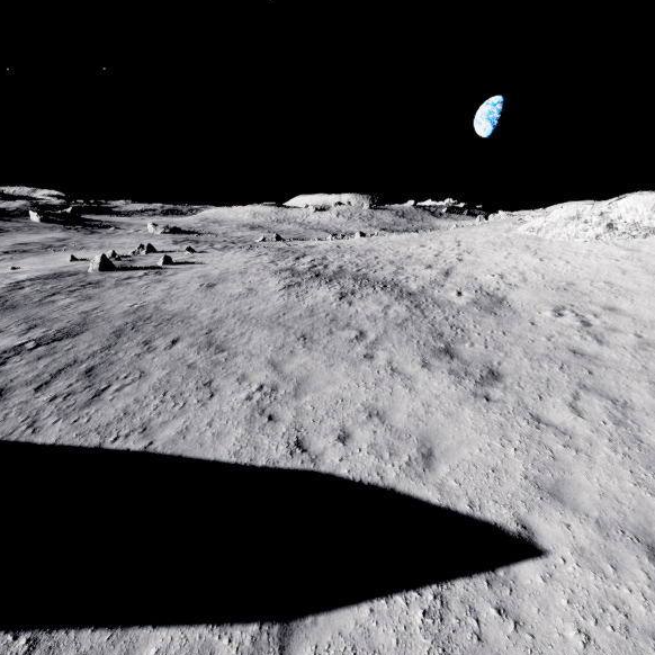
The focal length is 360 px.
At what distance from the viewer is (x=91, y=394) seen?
10.6 meters

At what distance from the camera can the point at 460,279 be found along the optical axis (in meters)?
19.9

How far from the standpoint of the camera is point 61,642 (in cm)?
506

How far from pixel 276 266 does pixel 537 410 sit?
70.1ft

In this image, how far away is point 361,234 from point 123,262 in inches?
1354

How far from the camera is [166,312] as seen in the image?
16452 mm

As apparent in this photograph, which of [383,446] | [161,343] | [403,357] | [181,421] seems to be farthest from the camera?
[161,343]

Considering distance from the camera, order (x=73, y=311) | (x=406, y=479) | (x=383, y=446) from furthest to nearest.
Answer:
(x=73, y=311), (x=383, y=446), (x=406, y=479)

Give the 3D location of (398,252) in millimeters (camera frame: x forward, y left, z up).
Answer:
(30758, -6133, 6370)

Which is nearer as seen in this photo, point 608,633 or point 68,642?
point 608,633

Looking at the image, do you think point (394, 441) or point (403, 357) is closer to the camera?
point (394, 441)

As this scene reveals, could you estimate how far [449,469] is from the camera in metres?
7.49

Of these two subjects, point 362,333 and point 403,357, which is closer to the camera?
point 403,357

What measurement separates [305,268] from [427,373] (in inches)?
646

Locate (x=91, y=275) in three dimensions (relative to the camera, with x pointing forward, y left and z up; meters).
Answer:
(23.68, 15.09, 3.33)

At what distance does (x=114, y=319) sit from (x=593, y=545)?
17.3m

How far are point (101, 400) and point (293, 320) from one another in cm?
745

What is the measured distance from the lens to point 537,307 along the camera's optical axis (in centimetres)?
1481

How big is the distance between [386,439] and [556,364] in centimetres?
628

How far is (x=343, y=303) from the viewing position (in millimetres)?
17409

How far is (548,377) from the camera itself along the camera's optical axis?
33.4 feet

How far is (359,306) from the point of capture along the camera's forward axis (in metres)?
16.8

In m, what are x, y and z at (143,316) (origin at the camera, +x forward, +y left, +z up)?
(15.94, 7.98, 0.45)
